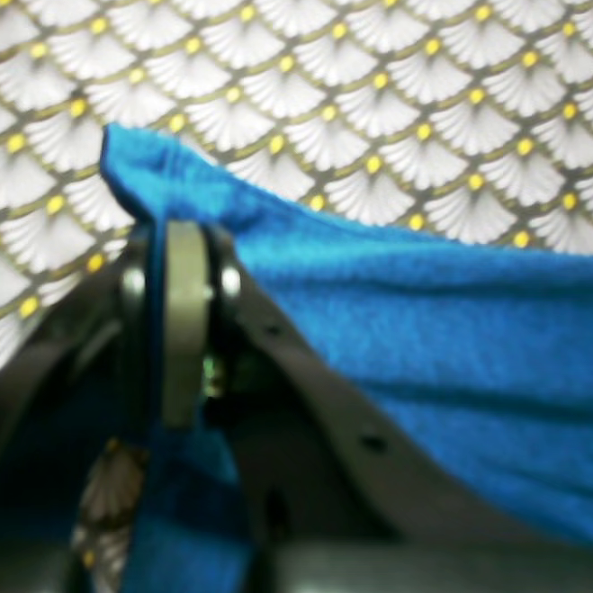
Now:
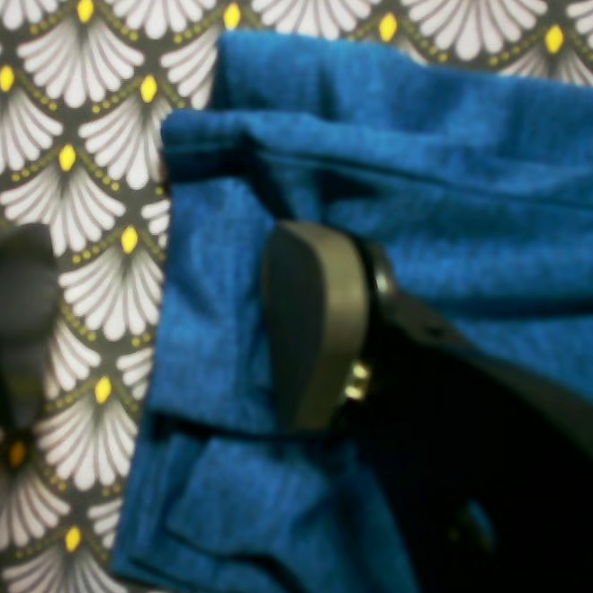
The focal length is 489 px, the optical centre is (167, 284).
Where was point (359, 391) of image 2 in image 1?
on the gripper
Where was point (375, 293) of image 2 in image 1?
on the gripper
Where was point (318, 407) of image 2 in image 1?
on the gripper
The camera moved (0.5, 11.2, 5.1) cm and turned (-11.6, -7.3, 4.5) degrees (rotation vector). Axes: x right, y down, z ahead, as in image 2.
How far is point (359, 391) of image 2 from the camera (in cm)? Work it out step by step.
In image 1: it moves with the camera, so can't triangulate
Depth by eye ≈ 8.7 cm
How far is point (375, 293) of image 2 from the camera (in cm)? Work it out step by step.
In image 1: it moves with the camera, so can't triangulate
Depth by eye ≈ 8.3 cm
